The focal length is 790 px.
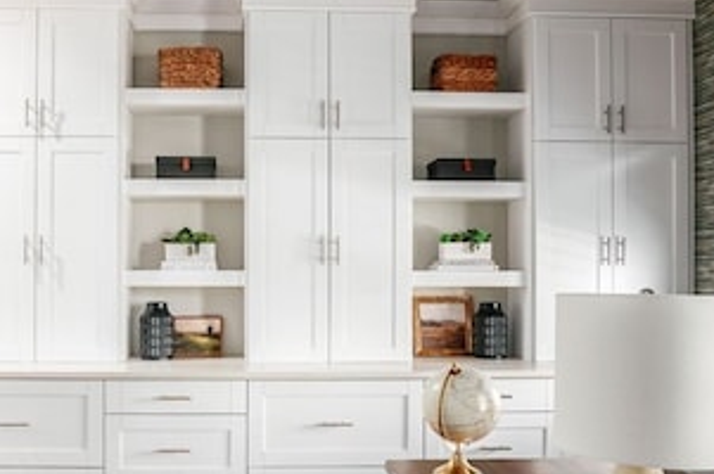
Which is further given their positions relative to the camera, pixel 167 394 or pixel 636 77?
pixel 636 77

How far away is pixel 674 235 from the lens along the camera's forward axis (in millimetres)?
3903

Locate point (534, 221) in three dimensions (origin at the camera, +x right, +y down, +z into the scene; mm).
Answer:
(810, -65, 3790)

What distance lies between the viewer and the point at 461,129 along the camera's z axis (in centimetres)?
415

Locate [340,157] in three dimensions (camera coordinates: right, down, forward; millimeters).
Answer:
(-86, -357, 3617)

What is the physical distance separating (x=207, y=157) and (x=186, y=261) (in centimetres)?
51

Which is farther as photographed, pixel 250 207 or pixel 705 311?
pixel 250 207

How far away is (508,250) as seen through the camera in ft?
13.3

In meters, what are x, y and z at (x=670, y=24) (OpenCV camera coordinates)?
(1.45, -0.99, 3.96)

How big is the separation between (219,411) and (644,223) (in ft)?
7.09

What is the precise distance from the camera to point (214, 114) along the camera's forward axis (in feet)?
12.7

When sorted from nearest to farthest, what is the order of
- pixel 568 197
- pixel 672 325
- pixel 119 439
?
pixel 672 325, pixel 119 439, pixel 568 197

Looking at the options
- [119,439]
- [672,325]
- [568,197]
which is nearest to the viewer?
[672,325]

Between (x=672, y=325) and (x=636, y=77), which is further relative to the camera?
(x=636, y=77)

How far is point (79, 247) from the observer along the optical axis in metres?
3.43

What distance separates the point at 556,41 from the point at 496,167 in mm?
656

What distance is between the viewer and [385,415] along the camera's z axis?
333 centimetres

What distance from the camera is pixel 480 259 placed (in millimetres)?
3875

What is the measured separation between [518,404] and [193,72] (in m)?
2.08

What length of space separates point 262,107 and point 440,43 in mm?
1101

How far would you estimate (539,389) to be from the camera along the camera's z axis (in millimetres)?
3486

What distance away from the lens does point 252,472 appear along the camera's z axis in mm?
3232

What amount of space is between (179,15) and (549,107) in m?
1.82
